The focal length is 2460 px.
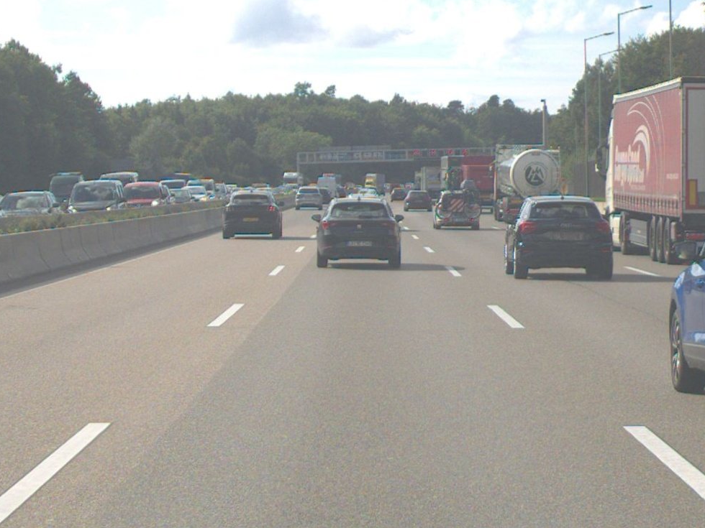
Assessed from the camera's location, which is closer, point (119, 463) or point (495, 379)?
point (119, 463)

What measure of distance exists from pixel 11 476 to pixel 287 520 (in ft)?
7.49

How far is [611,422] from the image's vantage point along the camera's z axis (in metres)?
16.6

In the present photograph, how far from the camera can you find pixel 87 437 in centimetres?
1542

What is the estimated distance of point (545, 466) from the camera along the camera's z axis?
14.0 m

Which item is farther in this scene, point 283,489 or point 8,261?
point 8,261

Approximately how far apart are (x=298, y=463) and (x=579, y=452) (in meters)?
1.80

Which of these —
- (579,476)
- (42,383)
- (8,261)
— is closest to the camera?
(579,476)

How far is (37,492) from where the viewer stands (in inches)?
496

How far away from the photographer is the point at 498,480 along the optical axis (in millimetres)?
13267

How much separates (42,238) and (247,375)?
79.7ft

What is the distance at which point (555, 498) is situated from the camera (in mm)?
12546

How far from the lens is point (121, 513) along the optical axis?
1190cm

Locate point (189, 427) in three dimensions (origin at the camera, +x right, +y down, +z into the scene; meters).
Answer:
(-1.06, 1.06, 16.11)

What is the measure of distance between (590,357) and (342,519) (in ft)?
38.5

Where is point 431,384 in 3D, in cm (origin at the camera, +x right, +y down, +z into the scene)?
(63, 96, 1964)

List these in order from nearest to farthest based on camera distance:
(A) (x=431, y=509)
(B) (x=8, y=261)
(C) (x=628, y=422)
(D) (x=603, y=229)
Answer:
(A) (x=431, y=509) → (C) (x=628, y=422) → (B) (x=8, y=261) → (D) (x=603, y=229)

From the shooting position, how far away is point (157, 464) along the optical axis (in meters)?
13.9

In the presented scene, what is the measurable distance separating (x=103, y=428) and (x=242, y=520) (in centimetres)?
460

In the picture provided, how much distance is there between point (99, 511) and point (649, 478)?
308 cm

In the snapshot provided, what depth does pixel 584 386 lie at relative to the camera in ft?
63.7

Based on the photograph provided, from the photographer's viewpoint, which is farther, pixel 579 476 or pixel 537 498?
pixel 579 476

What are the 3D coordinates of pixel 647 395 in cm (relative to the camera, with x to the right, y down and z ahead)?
(224, 99, 1868)
